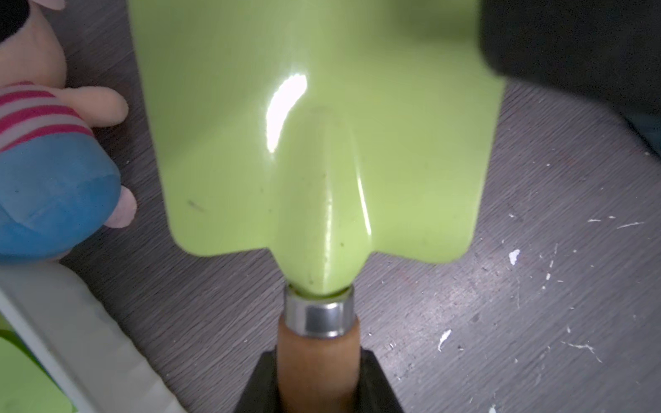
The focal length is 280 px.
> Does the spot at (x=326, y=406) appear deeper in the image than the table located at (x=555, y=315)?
No.
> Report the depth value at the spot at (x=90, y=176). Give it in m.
Approx. 0.149 m.
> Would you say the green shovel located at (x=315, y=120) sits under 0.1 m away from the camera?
Yes.
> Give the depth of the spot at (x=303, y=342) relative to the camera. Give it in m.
Approx. 0.061 m.
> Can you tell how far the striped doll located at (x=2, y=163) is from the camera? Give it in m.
Approx. 0.123 m.
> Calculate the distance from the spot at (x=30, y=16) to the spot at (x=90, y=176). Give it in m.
Approx. 0.091 m.
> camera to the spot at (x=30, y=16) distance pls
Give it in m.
Approx. 0.147 m.
